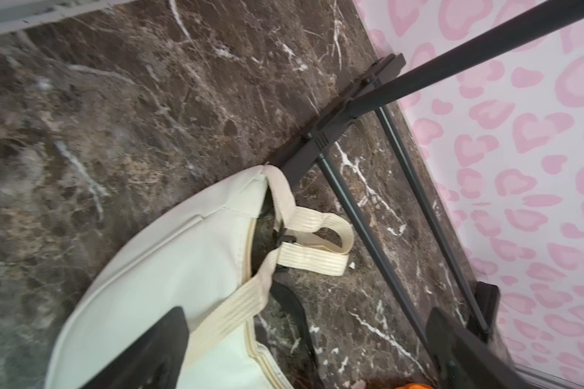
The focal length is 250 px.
Whether the black strap located at (282, 294) is to the gripper's right.
A) Yes B) No
-> B) No
Sideways adjustment for the cream strap located at (314, 254) (m)? A rough figure will do.
-> Right by 0.01 meters
How far ahead of the fingertips is the black strap located at (282, 294), measured along the gripper's pointing direction?
A) 0.26 meters B) 0.13 meters C) 0.07 meters
-> B) 0.13 meters
Along the gripper's pointing direction, how far is the fingertip plane from the cream strap located at (314, 254)?
A) 0.55 meters B) 0.07 meters C) 0.14 meters D) 0.28 meters
-> C) 0.14 meters
